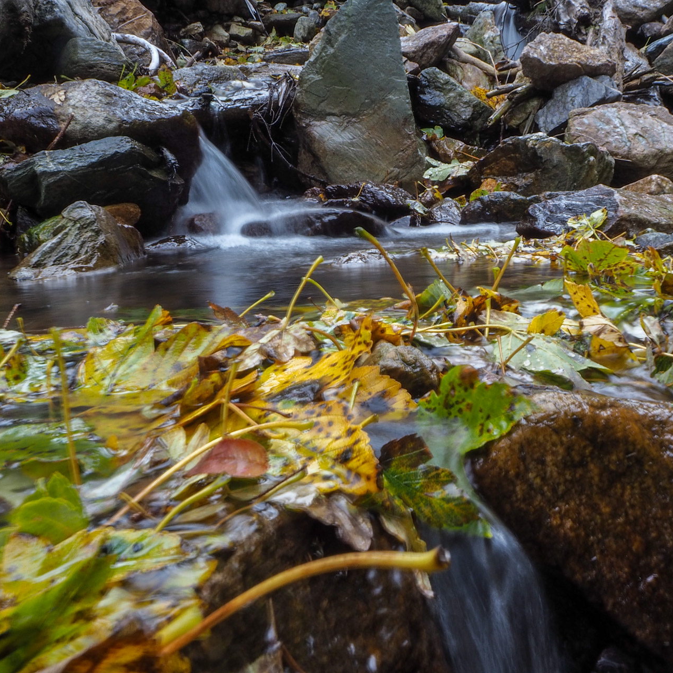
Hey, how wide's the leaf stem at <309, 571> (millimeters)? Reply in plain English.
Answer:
roughly 5 mm
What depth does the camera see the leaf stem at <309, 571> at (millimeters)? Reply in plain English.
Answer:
Estimated at 227 mm.
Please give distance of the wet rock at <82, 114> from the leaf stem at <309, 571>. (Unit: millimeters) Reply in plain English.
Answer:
My estimate is 1452 mm.
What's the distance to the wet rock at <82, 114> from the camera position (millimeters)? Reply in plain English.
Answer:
The camera is 1397 mm from the wet rock at <82, 114>.
